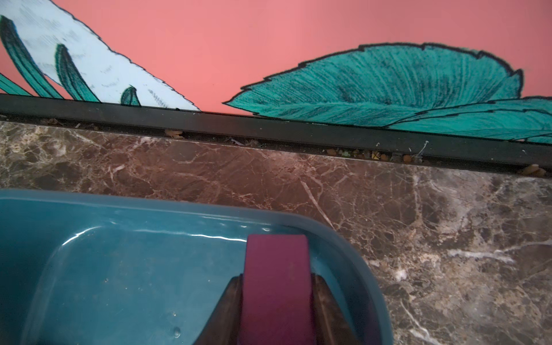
Distance from camera to the point at [344, 16]: does it exceed 6.1 centimeters? Answer yes or no.

yes

Distance from camera to the point at [492, 14]: does it exceed 4.7 centimeters? Answer yes or no.

yes

Distance from camera to the point at [178, 329]: does it exceed 31 centimeters? Answer yes or no.

no

